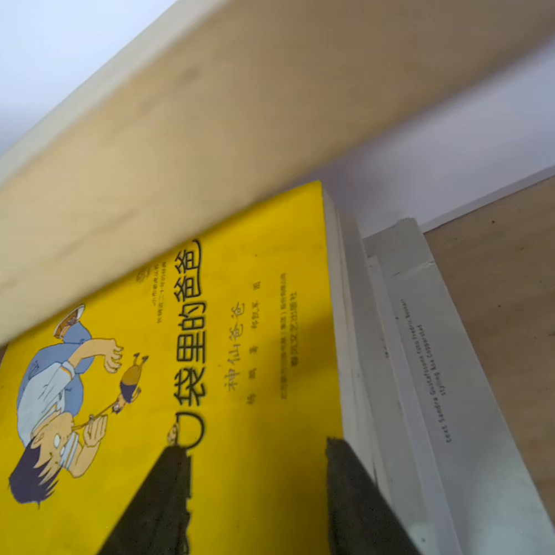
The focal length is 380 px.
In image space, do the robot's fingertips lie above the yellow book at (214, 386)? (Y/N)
N
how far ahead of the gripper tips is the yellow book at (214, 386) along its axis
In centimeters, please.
about 3.4 cm
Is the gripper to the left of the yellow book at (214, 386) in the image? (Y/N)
N
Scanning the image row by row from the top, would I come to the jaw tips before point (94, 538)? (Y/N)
Y
